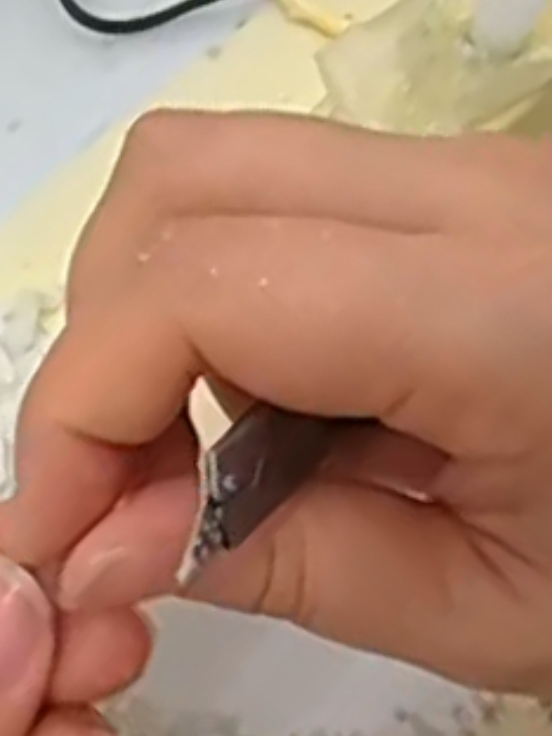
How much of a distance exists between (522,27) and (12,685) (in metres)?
0.16

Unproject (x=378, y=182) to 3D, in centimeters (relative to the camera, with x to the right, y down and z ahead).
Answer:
(1.2, -2.2, 16.3)

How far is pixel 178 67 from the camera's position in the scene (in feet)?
0.99

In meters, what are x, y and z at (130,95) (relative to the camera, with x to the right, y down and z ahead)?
(-0.032, -0.060, 0.298)

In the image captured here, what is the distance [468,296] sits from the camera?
14.9 centimetres

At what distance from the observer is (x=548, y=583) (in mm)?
171

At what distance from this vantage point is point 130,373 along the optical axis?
153mm

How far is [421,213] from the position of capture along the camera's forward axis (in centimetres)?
16.0

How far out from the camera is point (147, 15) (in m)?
0.31

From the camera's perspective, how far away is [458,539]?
17.4 cm

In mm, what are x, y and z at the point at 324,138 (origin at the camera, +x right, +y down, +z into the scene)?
(6, -28, 167)

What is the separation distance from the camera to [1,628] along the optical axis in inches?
6.62

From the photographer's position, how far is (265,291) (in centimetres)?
14.8
